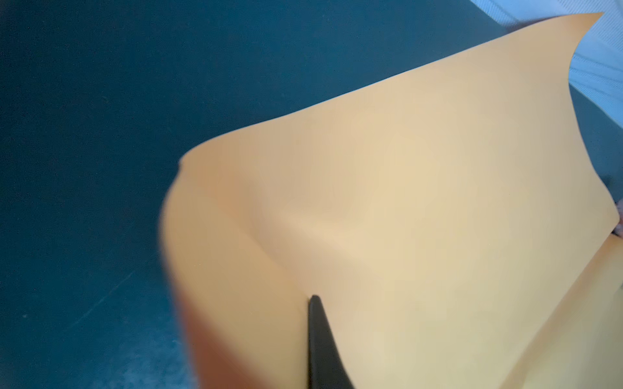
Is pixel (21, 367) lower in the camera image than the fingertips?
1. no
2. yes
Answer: 2
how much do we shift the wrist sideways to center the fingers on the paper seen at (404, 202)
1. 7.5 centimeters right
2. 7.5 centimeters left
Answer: 1
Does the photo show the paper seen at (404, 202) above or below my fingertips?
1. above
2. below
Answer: 1
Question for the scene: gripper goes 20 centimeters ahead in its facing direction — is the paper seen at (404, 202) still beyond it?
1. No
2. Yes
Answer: 1
